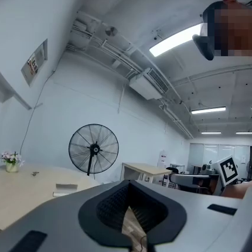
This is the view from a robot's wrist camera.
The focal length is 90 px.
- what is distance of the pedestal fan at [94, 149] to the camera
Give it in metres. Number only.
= 1.339
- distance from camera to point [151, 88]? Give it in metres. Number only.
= 2.460
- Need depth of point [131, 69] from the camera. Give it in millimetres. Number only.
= 2258
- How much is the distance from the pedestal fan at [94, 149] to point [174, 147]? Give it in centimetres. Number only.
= 471.5
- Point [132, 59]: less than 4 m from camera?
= Yes.
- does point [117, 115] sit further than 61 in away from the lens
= Yes.
